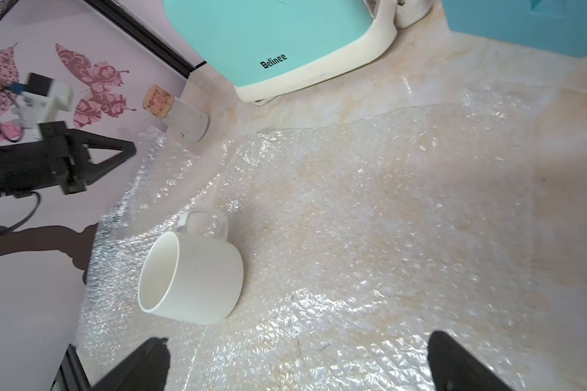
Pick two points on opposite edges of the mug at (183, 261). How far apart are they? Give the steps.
True size ≈ 11.3 cm
Edge pixels: (147, 253), (244, 275)
Size in the image = √((244 − 147)² + (275 − 253)²) = 99 px
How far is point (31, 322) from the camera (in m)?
0.59
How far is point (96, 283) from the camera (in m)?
0.67
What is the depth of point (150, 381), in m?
0.09
